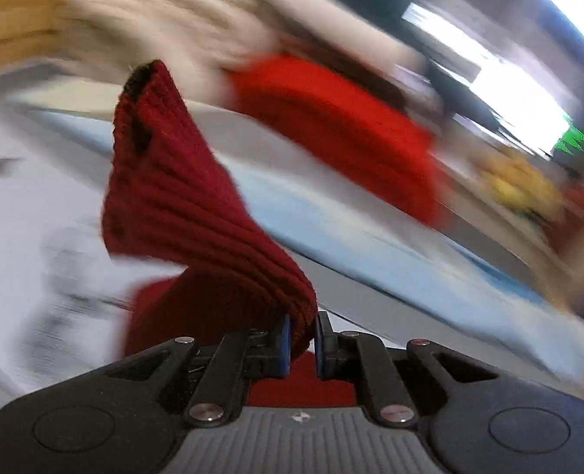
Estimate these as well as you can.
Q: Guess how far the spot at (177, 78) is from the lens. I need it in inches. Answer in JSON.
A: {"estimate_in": 23.0}
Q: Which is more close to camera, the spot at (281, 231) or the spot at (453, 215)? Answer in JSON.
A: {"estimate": "spot at (281, 231)"}
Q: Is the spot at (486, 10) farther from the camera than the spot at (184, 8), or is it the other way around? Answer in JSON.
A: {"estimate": "spot at (486, 10)"}
